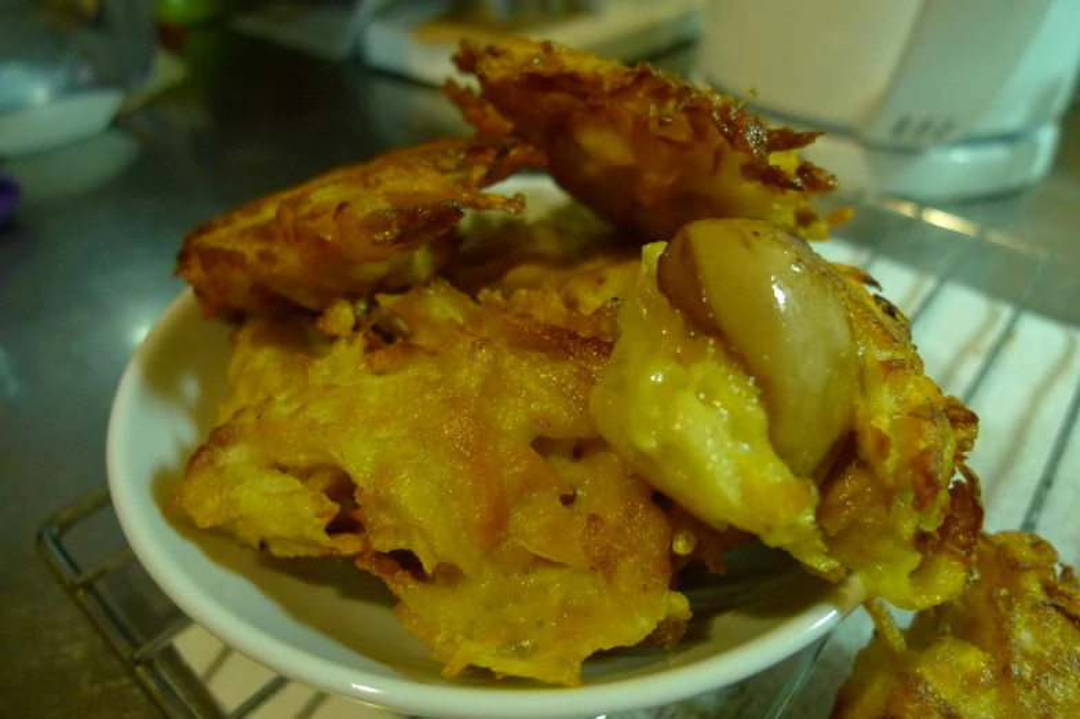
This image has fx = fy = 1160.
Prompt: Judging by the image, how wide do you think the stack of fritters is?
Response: It's about 130 millimetres across.

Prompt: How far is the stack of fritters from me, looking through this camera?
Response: 200 millimetres from the camera.

